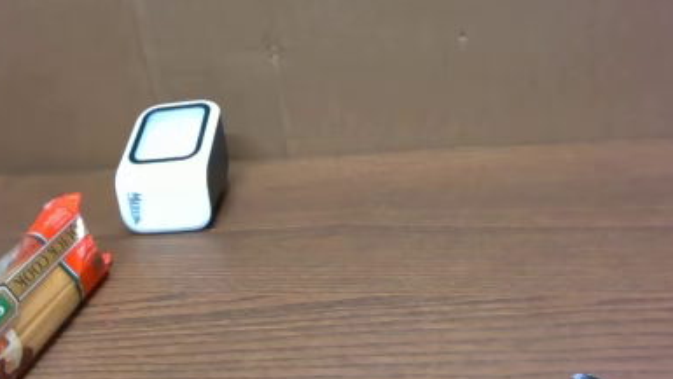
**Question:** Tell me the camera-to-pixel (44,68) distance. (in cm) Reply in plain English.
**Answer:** 65.6 cm from the camera.

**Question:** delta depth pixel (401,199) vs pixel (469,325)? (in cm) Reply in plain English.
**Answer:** About 16.1 cm further away.

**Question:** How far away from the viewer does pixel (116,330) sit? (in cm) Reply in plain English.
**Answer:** 39.7 cm.

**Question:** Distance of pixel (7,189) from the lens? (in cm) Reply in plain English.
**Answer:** The camera is 66.7 cm from pixel (7,189).

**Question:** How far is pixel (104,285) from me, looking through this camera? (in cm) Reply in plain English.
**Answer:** Somewhere near 45.4 cm.

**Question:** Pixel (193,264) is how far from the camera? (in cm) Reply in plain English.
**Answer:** Somewhere near 46.8 cm.

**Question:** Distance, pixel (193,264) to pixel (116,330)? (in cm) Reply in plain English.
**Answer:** roughly 9.0 cm

